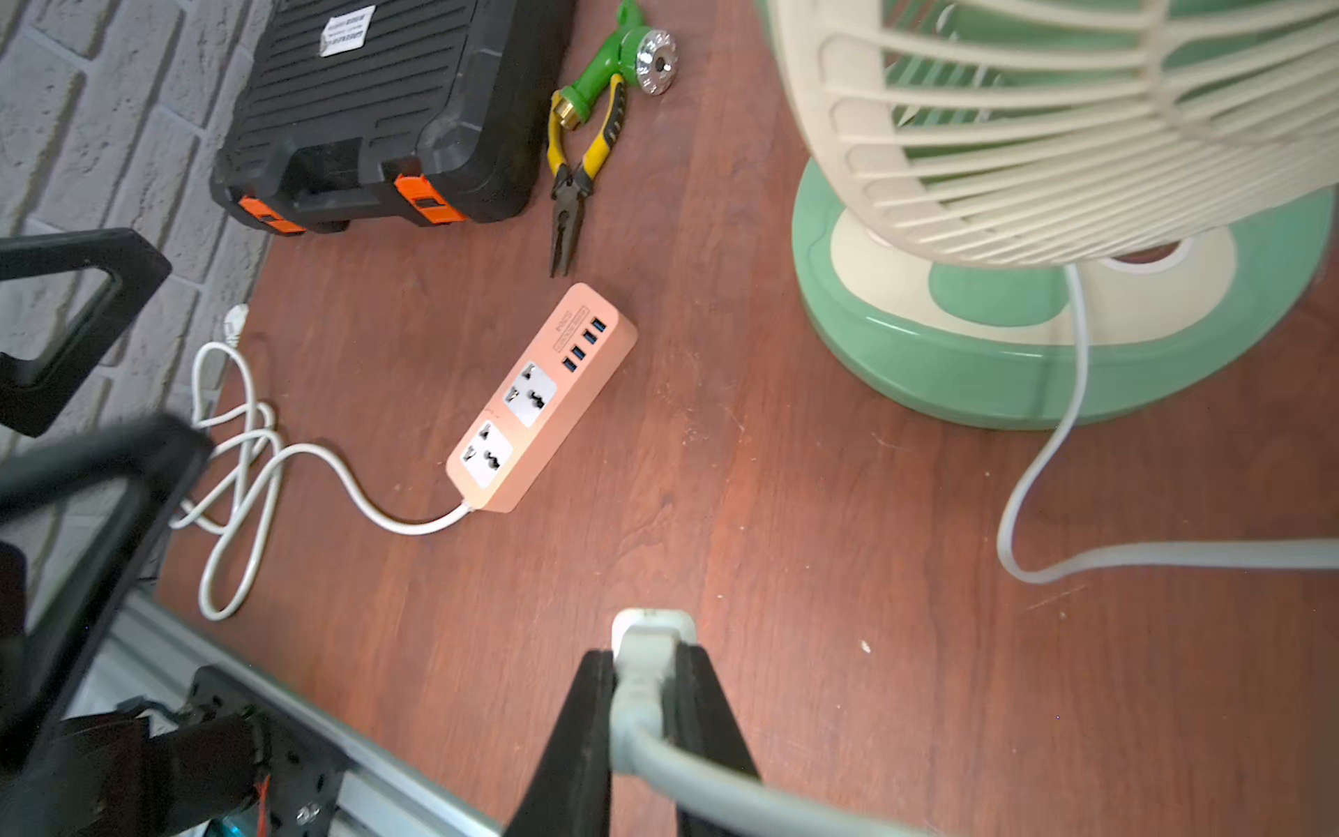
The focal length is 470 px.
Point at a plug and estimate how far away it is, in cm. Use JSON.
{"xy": [569, 361], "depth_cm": 32.3}
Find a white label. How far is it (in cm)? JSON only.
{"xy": [346, 30], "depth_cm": 43.4}
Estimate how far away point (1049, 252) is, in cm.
12.9
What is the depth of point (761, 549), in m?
0.275
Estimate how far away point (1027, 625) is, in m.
0.222
